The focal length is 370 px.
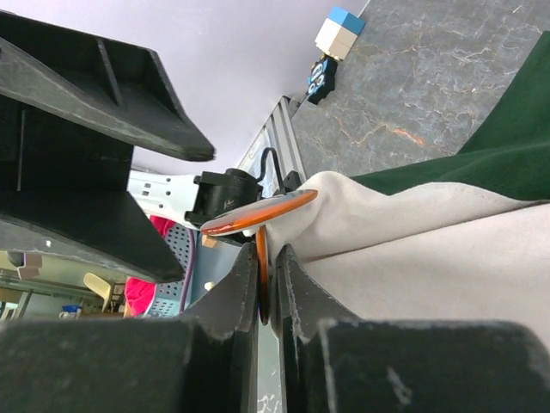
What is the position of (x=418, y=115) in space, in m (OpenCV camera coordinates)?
(0.149, -0.094, 0.386)

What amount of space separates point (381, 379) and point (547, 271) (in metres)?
0.230

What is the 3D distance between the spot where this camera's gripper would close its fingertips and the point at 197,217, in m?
0.308

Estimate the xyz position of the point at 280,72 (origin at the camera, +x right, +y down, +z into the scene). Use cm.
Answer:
(1.1, -25.0, 69.5)

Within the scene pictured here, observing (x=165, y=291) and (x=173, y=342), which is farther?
(x=165, y=291)

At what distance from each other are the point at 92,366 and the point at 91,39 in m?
0.161

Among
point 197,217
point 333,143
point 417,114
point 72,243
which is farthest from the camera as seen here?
point 333,143

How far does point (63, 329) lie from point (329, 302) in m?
0.063

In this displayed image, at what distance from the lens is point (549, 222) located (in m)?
0.212

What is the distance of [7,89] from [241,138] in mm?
672

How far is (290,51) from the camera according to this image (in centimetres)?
66.7

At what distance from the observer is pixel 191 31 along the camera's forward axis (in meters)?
0.622

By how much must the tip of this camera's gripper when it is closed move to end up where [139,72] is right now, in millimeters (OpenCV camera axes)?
(-60, -78, 20)

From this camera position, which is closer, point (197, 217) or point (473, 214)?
point (473, 214)

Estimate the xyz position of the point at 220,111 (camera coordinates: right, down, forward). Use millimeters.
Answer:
(-108, -188, 734)

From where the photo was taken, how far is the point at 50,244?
0.472 feet

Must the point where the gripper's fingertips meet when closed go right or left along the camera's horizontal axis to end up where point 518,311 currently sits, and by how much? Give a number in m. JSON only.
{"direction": "right", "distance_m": 0.143}

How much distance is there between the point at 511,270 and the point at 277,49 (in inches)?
22.28

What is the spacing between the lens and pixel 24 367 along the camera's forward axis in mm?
31

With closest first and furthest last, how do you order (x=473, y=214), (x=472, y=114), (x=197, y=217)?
(x=473, y=214) → (x=472, y=114) → (x=197, y=217)

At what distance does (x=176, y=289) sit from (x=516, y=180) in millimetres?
707

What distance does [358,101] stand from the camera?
0.489 m

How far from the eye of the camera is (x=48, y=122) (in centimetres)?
16.2

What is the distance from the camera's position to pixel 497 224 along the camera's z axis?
0.218m

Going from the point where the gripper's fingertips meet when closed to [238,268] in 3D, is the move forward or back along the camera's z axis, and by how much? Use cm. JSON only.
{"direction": "back", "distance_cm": 3.7}

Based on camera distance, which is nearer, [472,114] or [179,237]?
[472,114]

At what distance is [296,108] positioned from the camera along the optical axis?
0.673 m
